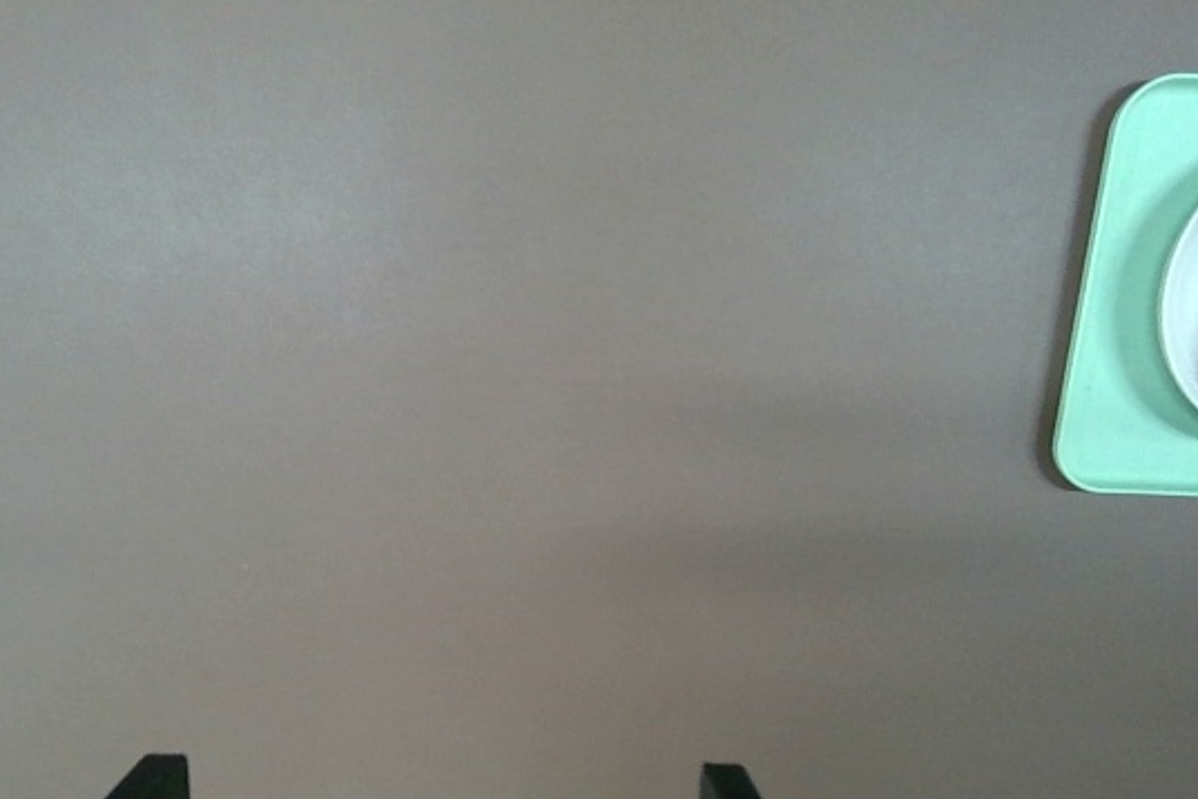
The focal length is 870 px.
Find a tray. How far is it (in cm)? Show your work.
Position in the image: (1121, 420)
Endpoints: (1129, 99), (1129, 492)
Size in pixels = 492 - 99 = 393 px
Real size ≈ 25.5 cm
Depth = focal length * real size / size in pixels = 870 * 25.5 / 393 = 56.5 cm
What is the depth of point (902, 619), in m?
0.616
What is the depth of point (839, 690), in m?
0.627
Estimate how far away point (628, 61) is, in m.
0.546
